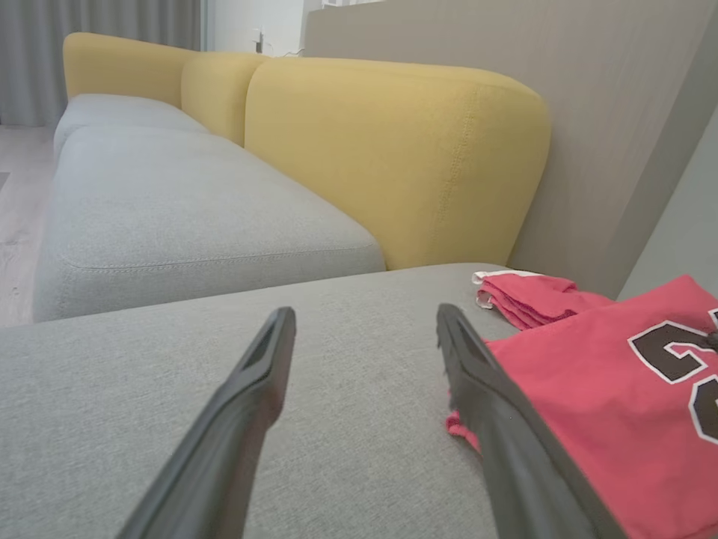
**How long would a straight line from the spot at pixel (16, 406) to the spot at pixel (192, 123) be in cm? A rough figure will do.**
177 centimetres.

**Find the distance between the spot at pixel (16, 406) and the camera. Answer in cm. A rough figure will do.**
22 centimetres.

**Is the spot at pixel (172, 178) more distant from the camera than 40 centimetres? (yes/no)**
Yes.

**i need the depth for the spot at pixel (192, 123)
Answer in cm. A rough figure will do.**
171 centimetres.

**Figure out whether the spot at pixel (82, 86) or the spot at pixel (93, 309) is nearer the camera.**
The spot at pixel (93, 309).

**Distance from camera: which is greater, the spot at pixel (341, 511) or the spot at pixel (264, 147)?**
The spot at pixel (264, 147).

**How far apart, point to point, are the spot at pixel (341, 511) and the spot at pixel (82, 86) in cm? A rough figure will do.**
285 centimetres.

